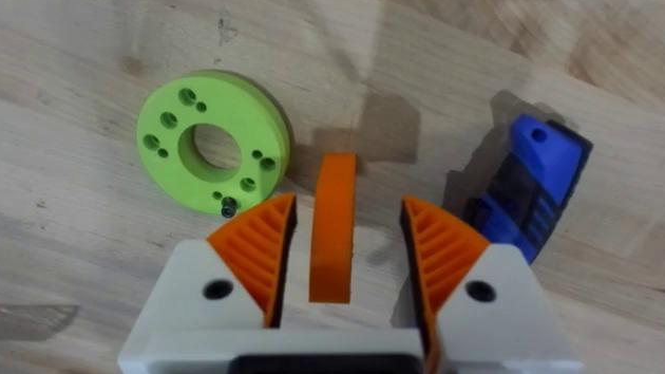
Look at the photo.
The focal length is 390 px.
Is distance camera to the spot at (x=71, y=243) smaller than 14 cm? No.
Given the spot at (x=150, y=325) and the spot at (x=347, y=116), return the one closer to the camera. The spot at (x=150, y=325).
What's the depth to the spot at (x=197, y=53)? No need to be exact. 22 cm.
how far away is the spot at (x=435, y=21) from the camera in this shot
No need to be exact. 20 cm.
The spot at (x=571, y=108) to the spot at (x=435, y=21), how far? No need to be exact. 10 cm.
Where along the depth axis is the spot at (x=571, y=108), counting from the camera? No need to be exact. 22 cm.
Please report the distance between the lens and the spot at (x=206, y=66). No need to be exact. 22 cm.
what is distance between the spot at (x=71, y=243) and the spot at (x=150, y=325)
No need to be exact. 24 cm.
